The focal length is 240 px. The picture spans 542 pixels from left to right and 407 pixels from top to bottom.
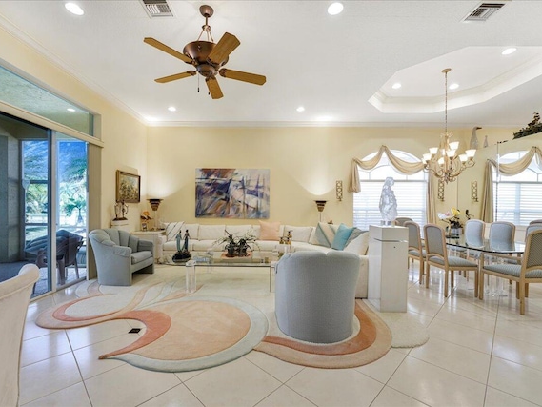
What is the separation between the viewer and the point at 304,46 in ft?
9.81

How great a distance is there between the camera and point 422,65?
3.86m

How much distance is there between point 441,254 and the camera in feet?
12.0

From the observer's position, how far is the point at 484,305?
3.21 m

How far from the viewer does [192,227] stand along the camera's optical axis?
5561 mm

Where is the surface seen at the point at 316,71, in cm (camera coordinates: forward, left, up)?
(359, -67, 194)

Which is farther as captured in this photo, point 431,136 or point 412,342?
point 431,136

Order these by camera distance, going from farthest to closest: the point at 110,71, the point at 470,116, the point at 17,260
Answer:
the point at 470,116, the point at 110,71, the point at 17,260

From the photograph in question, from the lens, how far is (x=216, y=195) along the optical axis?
5.91 metres

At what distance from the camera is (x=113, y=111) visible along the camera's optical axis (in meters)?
4.56

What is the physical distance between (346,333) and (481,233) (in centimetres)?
390

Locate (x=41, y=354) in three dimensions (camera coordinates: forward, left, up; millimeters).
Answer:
(2018, 1984, -1298)

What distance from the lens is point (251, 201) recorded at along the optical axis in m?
5.92

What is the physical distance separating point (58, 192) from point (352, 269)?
427 centimetres

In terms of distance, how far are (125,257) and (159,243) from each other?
50.9 inches

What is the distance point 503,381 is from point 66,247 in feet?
17.5

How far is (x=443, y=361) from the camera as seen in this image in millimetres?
2061

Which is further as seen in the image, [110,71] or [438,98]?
[438,98]

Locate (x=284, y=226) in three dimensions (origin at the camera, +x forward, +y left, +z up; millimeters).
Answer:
(5728, -302, -541)

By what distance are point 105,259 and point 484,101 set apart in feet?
23.9

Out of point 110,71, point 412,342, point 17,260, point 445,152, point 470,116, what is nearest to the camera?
point 412,342

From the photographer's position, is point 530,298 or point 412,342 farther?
point 530,298

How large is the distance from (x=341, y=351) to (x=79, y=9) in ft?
13.6
